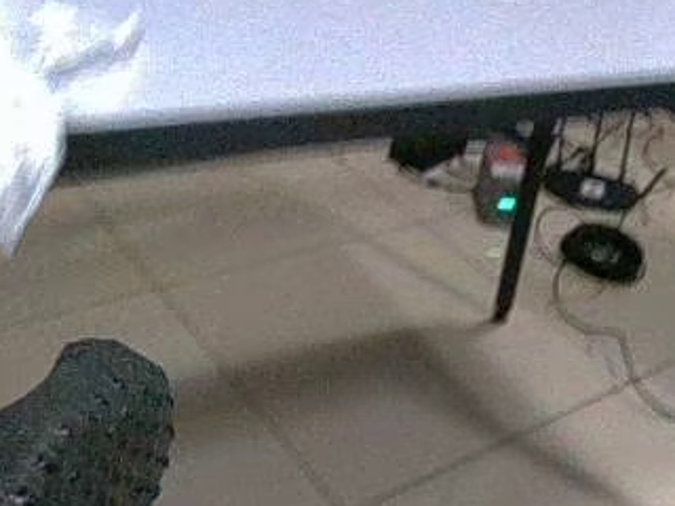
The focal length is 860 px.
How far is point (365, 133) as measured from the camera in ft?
1.11

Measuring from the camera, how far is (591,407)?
3.944 feet

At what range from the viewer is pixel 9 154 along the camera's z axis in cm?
23.8

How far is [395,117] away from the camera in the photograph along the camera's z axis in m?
0.34

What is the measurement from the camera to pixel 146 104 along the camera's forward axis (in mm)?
302

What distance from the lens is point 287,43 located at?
369mm

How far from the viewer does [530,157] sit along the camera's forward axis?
1.24 m

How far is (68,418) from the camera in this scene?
0.08m

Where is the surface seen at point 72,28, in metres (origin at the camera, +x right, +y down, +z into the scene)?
(-0.095, -0.081, 0.323)

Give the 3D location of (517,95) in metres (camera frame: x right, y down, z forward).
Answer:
(0.077, -0.067, 0.366)

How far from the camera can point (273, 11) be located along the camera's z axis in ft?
1.31

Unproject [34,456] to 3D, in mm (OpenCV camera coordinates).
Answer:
(-26, 17, 74)
